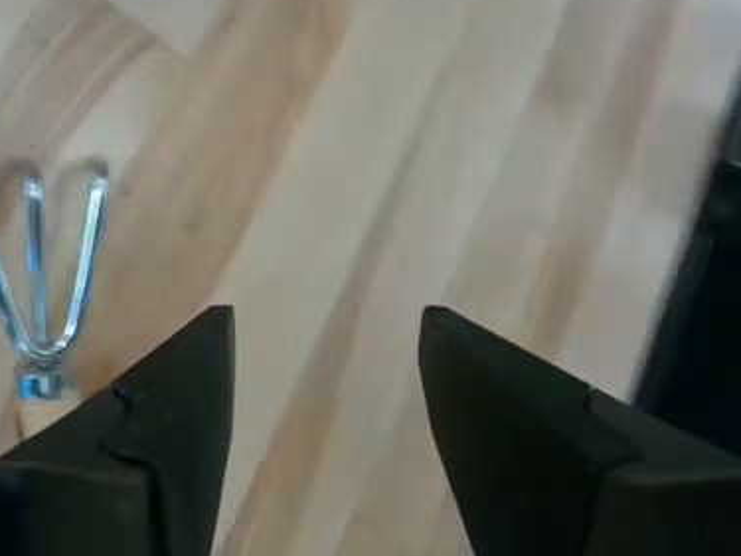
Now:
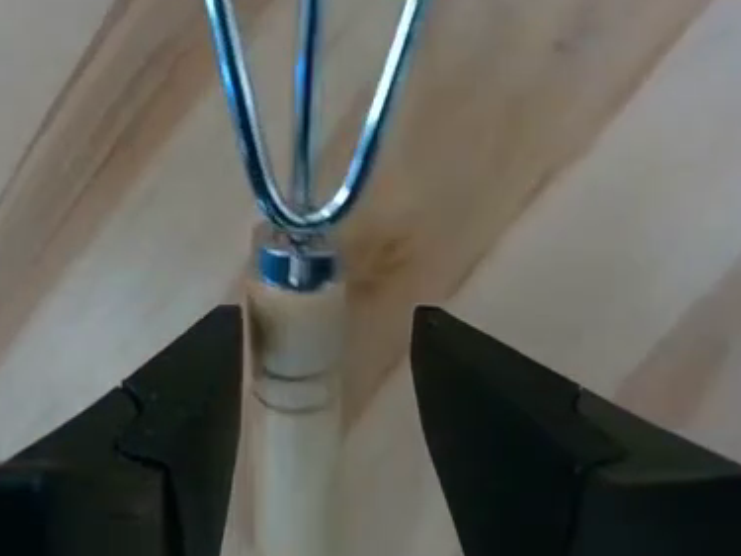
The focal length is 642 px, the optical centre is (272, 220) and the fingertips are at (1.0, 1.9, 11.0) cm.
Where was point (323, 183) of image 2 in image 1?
[56, 327]
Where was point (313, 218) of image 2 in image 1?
[53, 350]
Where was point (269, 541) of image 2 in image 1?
out of view
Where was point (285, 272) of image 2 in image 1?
[38, 388]
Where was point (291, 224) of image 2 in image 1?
[40, 356]
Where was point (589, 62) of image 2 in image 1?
[206, 235]
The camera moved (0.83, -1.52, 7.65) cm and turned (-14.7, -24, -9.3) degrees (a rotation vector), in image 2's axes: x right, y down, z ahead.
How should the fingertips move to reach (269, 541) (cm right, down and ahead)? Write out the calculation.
Same point in image 1: out of view, so can't triangulate
Depth ~ 14.5 cm
Right of the camera = (x - centre x) * depth / focal length = (269 - 272) * 14.5 / 642 = -0.1 cm
Down from the camera = (y - centre y) * depth / focal length = (541 - 220) * 14.5 / 642 = 7.2 cm
From the fingertips = (right, down, depth) - fingertips = (-0.1, 7.2, 14.5) - (1.0, 1.9, 11.0) = (-1.1, 5.3, 3.5) cm
Would the fingertips close on that exact spot? no
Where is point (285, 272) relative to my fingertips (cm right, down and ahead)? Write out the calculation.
Same point in image 1: (38, 388)
Lens distortion: small
Without the rotation = (38, 388) rotated by (14.7, 24, 9.3) degrees = (310, 198)
Shift in y = 198 - 272 = -74 px
Pixels from centre = 198 - 220 = -22 px
Depth = (focal length * move down - pixels from centre * move ahead) / shift = (642 * (-1.52) - (-22) * 7.65) / (-74) = (-975.84 - (-168.3)) / (-74) = -807.54 / (-74) = 10.9 cm
Right of the camera = (x - centre x) * depth / focal length = (285 - 272) * 10.9 / 642 = 0.2 cm
Down from the camera = (y - centre y) * depth / focal length = (272 - 220) * 10.9 / 642 = 0.9 cm
From the fingertips = (right, down, depth) - fingertips = (0.2, 0.9, 10.9) - (1.0, 1.9, 11.0) = (-0.8, -1.0, -0.1) cm
Would the fingertips close on that exact spot? yes
